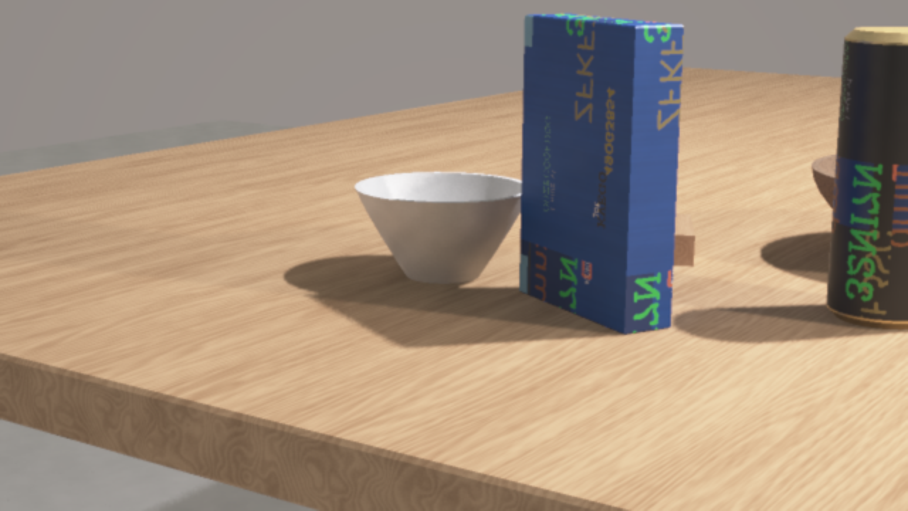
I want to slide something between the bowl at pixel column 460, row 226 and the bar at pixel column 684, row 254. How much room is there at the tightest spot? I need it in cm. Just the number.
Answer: 8
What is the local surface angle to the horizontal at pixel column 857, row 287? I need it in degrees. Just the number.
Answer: 90
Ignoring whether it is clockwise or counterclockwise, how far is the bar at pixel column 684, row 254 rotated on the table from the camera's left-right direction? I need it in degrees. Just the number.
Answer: 83
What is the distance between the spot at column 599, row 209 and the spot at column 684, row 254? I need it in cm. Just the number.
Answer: 14
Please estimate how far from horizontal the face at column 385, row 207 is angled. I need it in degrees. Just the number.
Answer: 65
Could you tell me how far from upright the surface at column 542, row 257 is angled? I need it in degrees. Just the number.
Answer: 0
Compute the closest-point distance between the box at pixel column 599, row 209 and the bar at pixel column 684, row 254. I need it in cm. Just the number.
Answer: 8
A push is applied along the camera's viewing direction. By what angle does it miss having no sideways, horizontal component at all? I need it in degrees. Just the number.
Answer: 77
